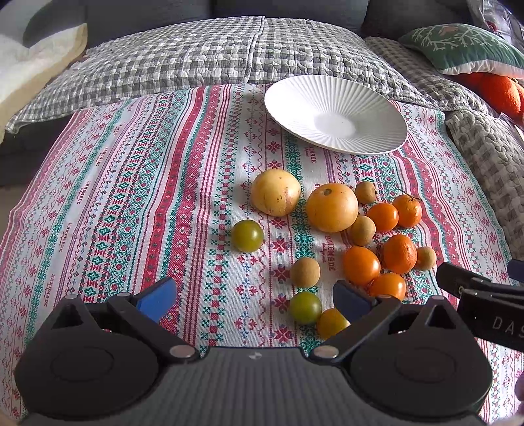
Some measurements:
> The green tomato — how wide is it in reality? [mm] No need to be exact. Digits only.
27
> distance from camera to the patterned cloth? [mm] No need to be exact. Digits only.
261
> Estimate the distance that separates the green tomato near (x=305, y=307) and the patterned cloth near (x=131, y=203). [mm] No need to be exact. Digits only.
220
